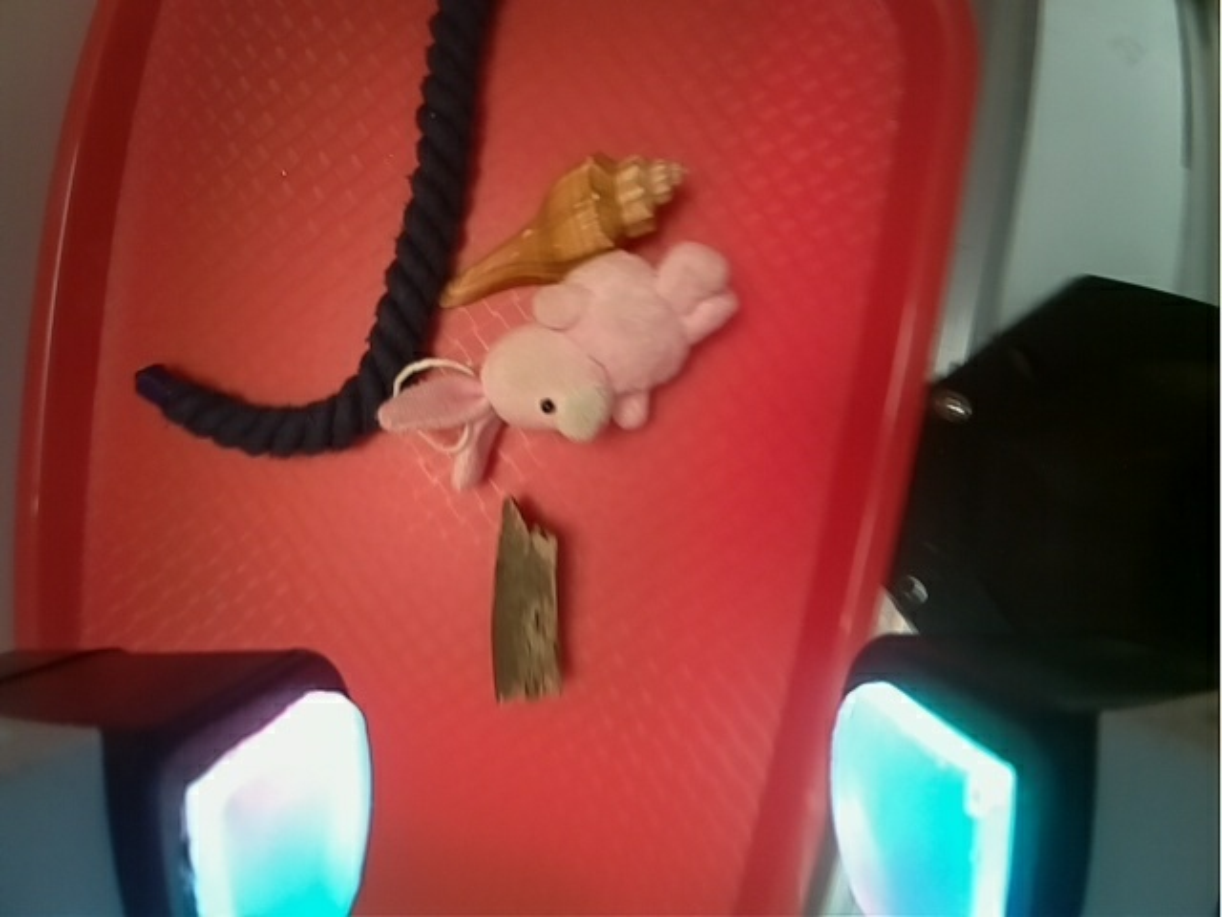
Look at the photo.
the wood chip located at (526, 602) broader than 1 centimeter
yes

Please report the distance between the lens and the wood chip located at (526, 602). Answer in centimetres. Reply in plain English.
20 centimeters from the camera.

Quick one: depth of the tan seashell located at (573, 222)? Answer in centimetres. Reply in plain English.
The tan seashell located at (573, 222) sits about 18 centimeters away.

Give an estimate of the overall length of the wood chip located at (526, 602). Answer in centimetres. Reply in plain English.
Estimated 6 centimeters.

Distance between the wood chip located at (526, 602) and the tan seashell located at (573, 222) please
Answer in centimetres. Reply in plain English.
12 centimeters or so.

